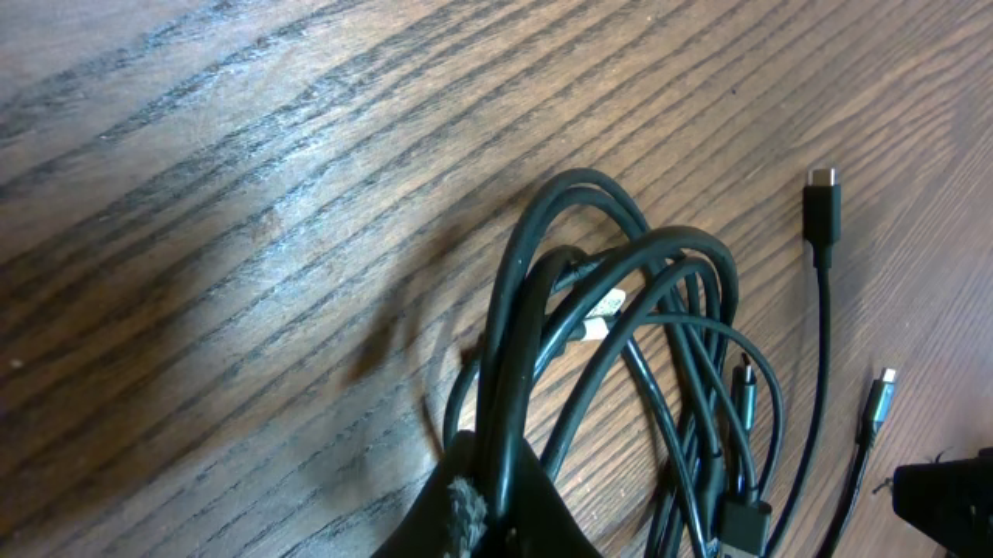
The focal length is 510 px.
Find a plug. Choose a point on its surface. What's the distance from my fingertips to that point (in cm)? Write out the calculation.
Where the fingertips would meet: at (492, 458), depth ~ 9.5 cm
Plug: at (823, 191), depth ~ 20.0 cm
Ahead = object depth - fingertip depth = 20.0 - 9.5 = 10.5 cm
Right of the fingertips ~ 13.1 cm
Down from the fingertips ~ -6.9 cm
Distance = sqrt(ahead**2 + right**2 + down**2) = sqrt(10.5**2 + 13.1**2 + (-6.9)**2) = 18.2 cm
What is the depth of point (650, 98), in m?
0.151
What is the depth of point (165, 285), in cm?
8.9
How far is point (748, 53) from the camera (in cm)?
17.6
